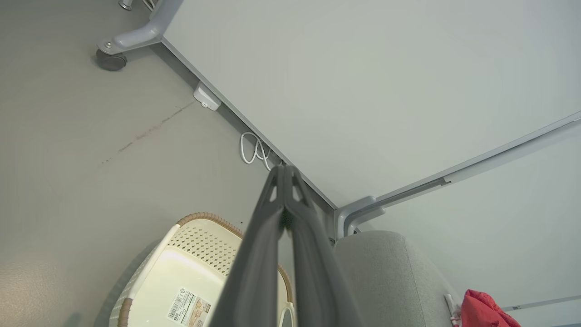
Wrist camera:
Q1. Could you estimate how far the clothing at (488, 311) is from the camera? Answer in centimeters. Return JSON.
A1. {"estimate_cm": 46.8}

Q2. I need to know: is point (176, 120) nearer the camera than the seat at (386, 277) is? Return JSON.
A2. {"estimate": false}

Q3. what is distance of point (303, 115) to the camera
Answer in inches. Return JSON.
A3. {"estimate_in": 29.0}

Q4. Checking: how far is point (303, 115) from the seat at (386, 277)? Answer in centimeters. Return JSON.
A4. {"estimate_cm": 51.7}

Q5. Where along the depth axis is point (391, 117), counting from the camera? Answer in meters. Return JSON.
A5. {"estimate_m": 0.691}

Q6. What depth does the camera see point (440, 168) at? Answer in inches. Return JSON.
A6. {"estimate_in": 30.2}

